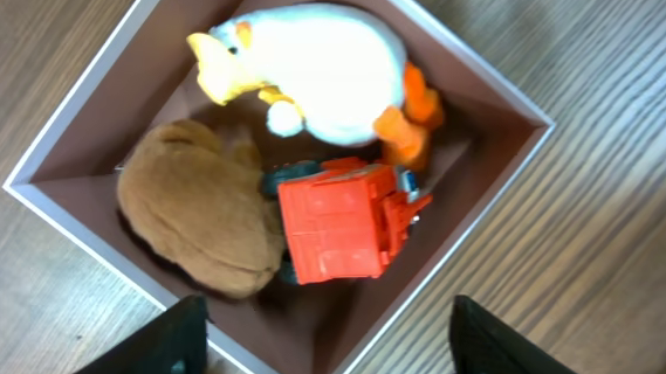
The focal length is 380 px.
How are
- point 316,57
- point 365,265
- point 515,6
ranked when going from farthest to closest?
1. point 515,6
2. point 316,57
3. point 365,265

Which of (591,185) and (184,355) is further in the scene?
(591,185)

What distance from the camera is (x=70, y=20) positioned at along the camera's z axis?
0.849ft

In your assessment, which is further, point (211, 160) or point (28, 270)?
point (28, 270)

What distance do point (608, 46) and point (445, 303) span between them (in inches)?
8.51

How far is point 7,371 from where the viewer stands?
0.287 metres

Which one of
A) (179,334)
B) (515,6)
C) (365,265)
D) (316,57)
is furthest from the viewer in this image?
(515,6)

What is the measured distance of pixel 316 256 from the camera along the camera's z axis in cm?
17.7

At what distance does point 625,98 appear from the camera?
267 millimetres

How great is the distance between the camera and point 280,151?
0.267 m

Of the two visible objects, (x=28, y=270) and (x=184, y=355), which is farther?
(x=28, y=270)

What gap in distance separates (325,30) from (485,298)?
8.62 inches

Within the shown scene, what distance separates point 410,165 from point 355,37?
87 millimetres

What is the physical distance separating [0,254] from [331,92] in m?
0.275

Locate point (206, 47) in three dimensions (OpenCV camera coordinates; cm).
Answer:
(-7.2, -8.0, 21.4)

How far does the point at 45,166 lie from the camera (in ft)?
0.642

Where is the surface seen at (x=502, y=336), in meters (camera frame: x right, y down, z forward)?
(0.032, 0.028, 0.071)

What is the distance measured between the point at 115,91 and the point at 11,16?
0.136 meters

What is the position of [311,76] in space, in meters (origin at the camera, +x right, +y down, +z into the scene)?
(-0.011, -0.059, 0.201)

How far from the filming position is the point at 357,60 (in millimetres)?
193

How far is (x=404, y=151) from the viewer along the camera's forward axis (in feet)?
0.740

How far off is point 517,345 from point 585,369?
294mm

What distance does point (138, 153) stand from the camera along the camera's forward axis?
7.94 inches
